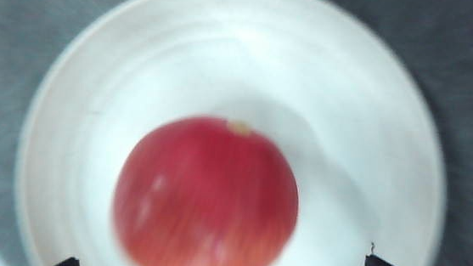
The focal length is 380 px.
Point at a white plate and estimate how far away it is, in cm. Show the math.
Location: (261, 53)
Opposite edges: (17, 179), (443, 179)
Span in the image = 443 - 17 = 426 px
True span ≈ 19.9 cm
Distance from the camera = focal length · true span / span in the image = 380 · 19.9 / 426 = 17.8 cm
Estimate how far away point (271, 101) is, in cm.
18.9
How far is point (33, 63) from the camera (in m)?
0.20
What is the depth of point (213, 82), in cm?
19.2
